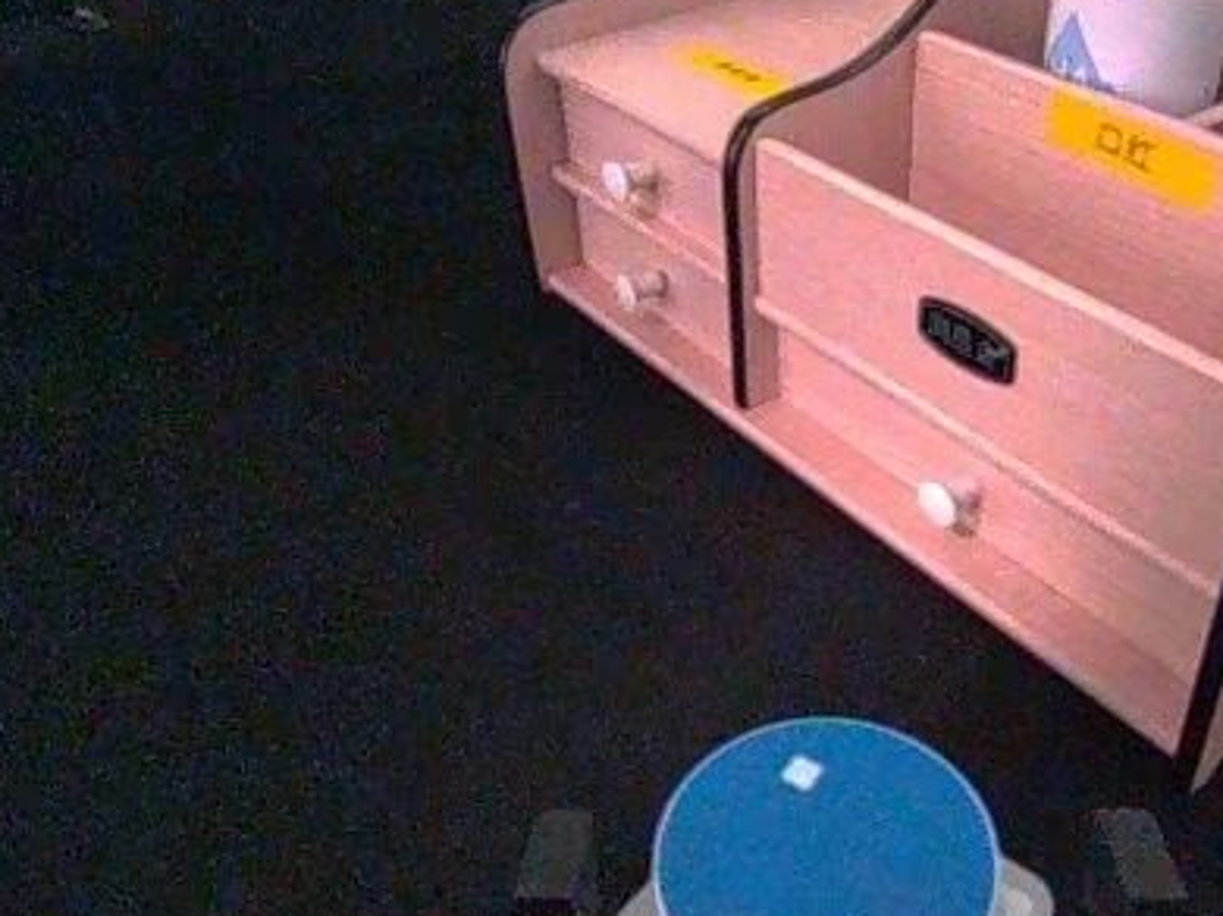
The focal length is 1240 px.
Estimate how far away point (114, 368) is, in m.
0.402
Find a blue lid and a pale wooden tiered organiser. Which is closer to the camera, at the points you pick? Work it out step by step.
Blue lid: at (826, 851), depth ≈ 19.0 cm
Pale wooden tiered organiser: at (769, 105), depth ≈ 31.9 cm
Comparison: 19.0 < 31.9
Closer to the camera: blue lid
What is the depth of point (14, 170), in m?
0.521
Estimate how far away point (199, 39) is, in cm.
64.5
